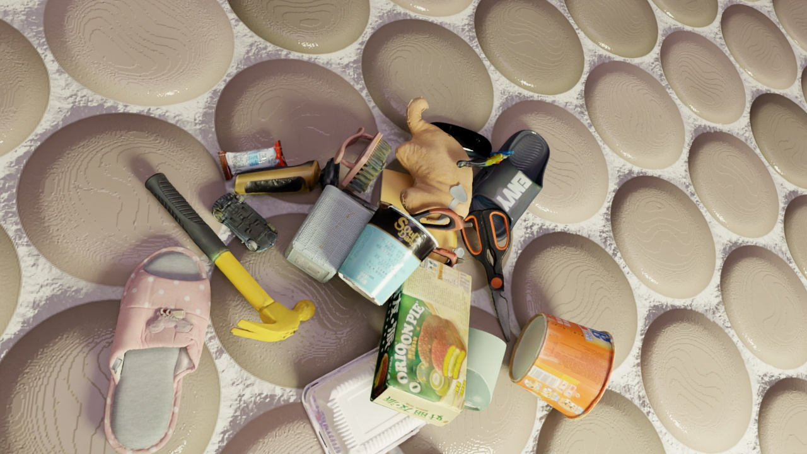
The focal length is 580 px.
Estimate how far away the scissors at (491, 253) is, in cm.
97.7
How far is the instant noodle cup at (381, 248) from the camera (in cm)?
82.1
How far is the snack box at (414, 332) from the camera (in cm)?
83.6
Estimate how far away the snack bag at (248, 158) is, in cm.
89.9
